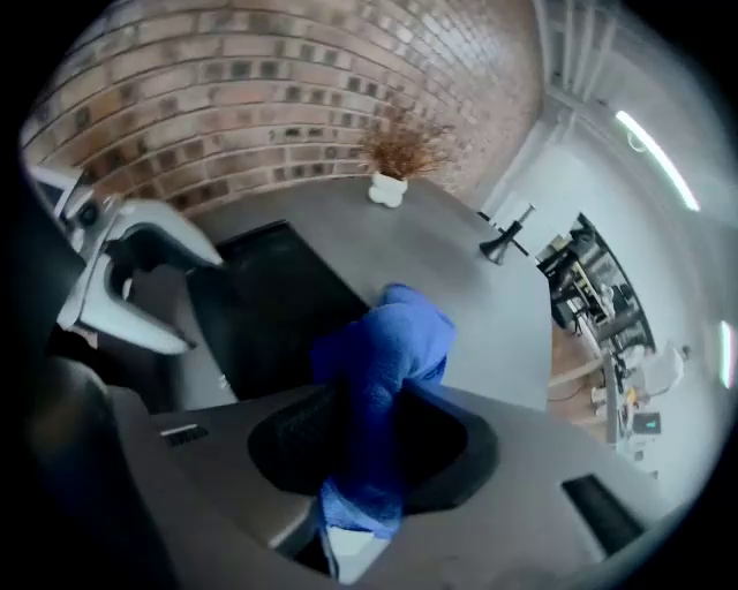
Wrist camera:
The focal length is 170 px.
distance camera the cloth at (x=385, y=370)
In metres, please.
0.085 m
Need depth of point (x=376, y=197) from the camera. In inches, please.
17.3 in
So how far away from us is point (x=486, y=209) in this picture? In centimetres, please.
271.6 cm
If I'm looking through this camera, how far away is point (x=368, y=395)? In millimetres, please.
82 mm
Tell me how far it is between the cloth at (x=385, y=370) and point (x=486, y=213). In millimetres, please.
3763 mm
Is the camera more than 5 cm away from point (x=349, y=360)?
Yes
